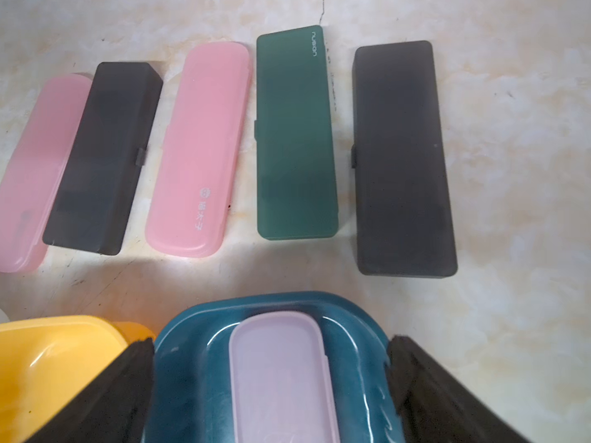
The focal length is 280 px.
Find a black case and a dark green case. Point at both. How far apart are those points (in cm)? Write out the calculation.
Black case: at (105, 160), depth ≈ 29.9 cm
Dark green case: at (294, 135), depth ≈ 26.7 cm
Gap in the image plane ≈ 20.0 cm
Depth gap = 29.9 - 26.7 = 3.2 cm
Total distance = √(gap in the image plane² + depth gap²) = √(20.0² + 3.2²) = 20.3 cm
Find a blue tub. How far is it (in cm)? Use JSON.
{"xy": [194, 368], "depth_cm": 23.4}
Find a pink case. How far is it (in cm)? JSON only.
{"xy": [34, 174], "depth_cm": 32.2}
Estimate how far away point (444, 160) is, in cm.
23.4
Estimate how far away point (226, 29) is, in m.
0.352
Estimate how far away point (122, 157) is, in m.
0.297
